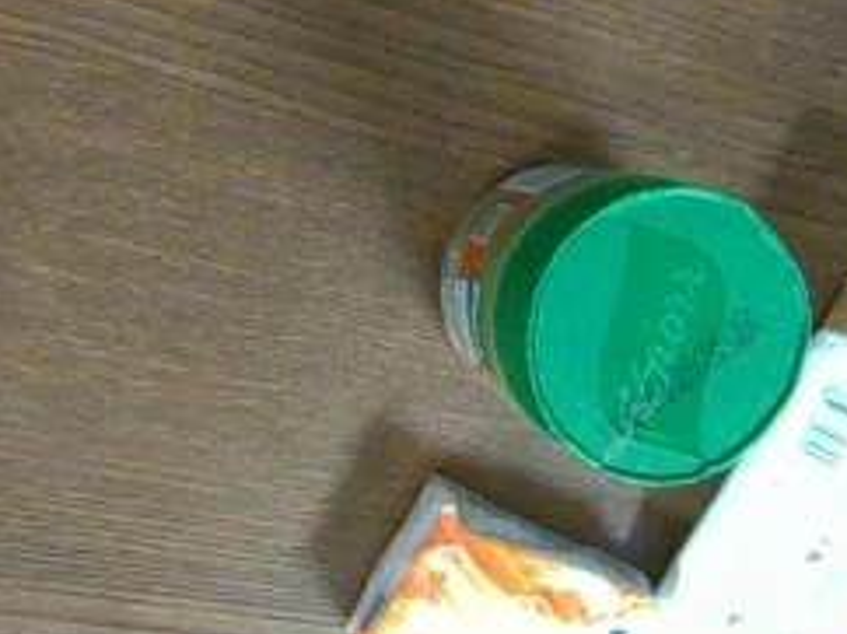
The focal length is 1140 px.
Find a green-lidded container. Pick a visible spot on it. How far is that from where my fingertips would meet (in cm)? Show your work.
Where the fingertips would meet: pixel (376, 596), depth ~ 9.5 cm
Green-lidded container: pixel (621, 281), depth ~ 24.1 cm
Forward = object depth - fingertip depth = 24.1 - 9.5 = 14.6 cm
Right of the fingertips ~ 5.0 cm
Down from the fingertips ~ -1.5 cm
Distance = sqrt(forward**2 + right**2 + down**2) = sqrt(14.6**2 + 5.0**2 + (-1.5)**2) = 15.5 cm
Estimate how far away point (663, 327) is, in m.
0.244
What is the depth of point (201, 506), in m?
0.313
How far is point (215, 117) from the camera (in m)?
0.307
